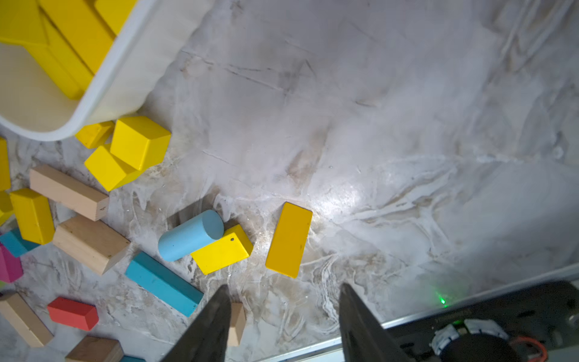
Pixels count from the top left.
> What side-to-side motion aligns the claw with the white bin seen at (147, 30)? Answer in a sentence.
The side offset from the fingertips to the white bin works out to 8.0 centimetres left.
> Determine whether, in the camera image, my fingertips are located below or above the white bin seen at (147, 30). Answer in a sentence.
The fingertips appear below the white bin seen at (147, 30) in the camera image.
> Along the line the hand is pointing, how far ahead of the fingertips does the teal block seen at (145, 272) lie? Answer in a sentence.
The axial distance from the jaws to the teal block seen at (145, 272) is 10.0 centimetres.
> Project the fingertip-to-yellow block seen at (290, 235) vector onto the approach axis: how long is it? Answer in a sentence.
The approach depth from the fingertips to the yellow block seen at (290, 235) is about 8.1 centimetres.
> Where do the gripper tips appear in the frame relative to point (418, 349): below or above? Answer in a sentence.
In the frame, the gripper tips are above point (418, 349).
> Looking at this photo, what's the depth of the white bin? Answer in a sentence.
The camera is separated from the white bin by 11.6 centimetres.
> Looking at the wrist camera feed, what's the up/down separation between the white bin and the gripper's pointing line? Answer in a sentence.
In the end effector frame, the vertical misalignment between the approach axis and the white bin is 10.7 centimetres up.
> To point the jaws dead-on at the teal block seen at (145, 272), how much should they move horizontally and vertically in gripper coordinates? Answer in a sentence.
In the end effector's frame, pointing the fingers straight at the teal block seen at (145, 272) calls for a shift of 16.1 centimetres left and 10.4 centimetres down.
